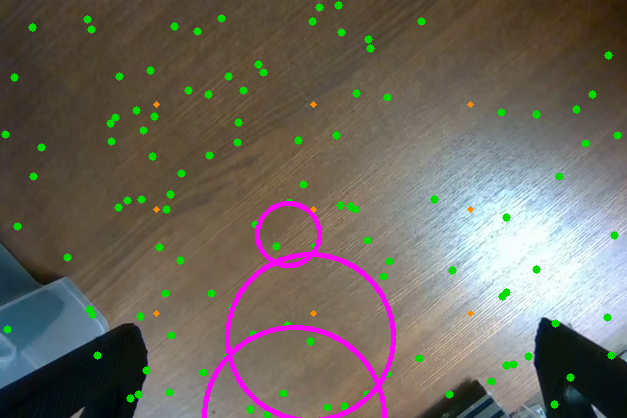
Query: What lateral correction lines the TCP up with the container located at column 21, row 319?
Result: 9.3 in to the left.
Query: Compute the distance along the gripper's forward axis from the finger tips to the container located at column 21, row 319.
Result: 6.0 in.
